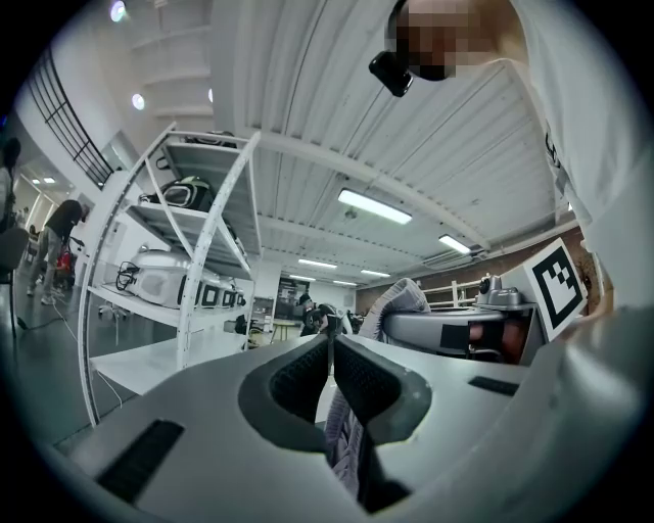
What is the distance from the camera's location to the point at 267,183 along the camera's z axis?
2266 millimetres

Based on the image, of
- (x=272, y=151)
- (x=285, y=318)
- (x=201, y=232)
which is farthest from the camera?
(x=285, y=318)

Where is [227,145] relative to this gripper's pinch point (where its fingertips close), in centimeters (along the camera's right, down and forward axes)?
(-57.5, -69.4, 55.0)

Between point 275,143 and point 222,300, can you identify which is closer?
point 222,300

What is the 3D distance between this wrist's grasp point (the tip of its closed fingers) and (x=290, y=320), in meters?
5.398

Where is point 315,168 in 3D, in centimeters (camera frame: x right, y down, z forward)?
(-17.8, -125.2, 193.4)

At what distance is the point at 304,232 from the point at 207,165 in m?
2.725

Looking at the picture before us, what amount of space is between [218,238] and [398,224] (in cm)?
310.5

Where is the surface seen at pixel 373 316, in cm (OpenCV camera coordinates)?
(4.5, 5.7, 14.6)

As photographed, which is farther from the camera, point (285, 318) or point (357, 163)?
point (285, 318)

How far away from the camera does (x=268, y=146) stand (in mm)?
1427

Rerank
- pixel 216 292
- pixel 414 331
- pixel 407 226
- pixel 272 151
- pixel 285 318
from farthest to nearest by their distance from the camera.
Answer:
pixel 285 318, pixel 407 226, pixel 272 151, pixel 216 292, pixel 414 331

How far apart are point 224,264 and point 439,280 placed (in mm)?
5465

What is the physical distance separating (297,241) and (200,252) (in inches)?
152.77

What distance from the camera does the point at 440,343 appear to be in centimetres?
9.3

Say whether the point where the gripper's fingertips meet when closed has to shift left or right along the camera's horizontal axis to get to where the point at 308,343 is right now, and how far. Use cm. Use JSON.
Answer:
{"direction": "left", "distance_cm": 2.1}

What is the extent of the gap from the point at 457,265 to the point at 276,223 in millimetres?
5210

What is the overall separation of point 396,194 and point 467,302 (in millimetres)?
3694

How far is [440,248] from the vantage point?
3719 mm

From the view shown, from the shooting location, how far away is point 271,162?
186.8cm

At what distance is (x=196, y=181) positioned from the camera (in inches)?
22.15

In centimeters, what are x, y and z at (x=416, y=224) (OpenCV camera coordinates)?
(180.9, -71.9, 288.3)

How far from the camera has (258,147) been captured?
162.3 centimetres

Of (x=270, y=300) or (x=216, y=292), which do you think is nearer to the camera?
(x=216, y=292)

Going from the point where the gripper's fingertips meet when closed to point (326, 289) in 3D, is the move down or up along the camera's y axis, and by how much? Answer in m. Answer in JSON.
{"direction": "down", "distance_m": 1.013}

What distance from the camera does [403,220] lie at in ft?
7.275

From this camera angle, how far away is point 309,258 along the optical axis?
15.726 ft
